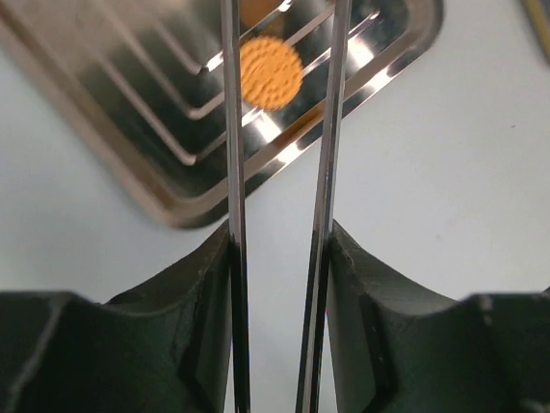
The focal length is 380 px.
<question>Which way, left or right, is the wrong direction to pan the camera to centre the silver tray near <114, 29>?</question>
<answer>right</answer>
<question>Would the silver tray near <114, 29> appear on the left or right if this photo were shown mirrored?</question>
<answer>right</answer>
